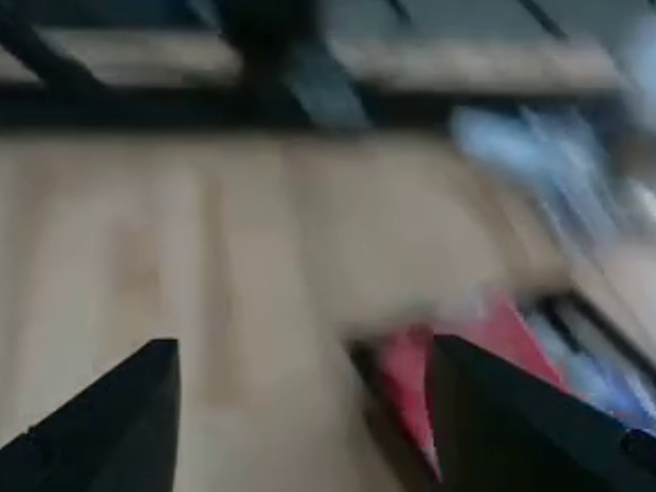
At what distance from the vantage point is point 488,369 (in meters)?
0.095

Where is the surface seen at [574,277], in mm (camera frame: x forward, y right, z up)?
(544, 174, -23)

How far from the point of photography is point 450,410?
0.326ft

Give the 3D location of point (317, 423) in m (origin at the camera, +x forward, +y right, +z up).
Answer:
(0.412, -0.007, -0.100)

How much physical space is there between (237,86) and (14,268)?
25.3 centimetres

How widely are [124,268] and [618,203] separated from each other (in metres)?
0.380

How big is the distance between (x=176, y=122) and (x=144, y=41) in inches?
5.34

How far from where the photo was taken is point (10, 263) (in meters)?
0.475

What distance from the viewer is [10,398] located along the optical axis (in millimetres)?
392

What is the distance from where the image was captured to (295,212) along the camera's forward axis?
56.1 centimetres

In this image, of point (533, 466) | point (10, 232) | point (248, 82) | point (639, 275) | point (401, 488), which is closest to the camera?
point (533, 466)

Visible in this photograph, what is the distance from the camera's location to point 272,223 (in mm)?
548

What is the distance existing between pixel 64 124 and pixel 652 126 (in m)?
0.466

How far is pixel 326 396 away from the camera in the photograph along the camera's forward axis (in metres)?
0.427

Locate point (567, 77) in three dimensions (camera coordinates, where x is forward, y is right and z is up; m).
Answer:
(0.759, 0.236, 0.168)

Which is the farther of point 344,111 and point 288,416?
point 344,111

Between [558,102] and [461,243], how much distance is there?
0.239 m

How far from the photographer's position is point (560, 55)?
2.682 ft

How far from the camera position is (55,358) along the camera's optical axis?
0.420 meters

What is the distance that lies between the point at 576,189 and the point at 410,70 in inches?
8.61

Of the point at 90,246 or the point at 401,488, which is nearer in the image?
the point at 401,488

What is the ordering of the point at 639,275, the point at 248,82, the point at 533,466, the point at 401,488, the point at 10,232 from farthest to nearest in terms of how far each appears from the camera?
1. the point at 248,82
2. the point at 639,275
3. the point at 10,232
4. the point at 401,488
5. the point at 533,466

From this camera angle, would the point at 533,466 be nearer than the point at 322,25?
Yes
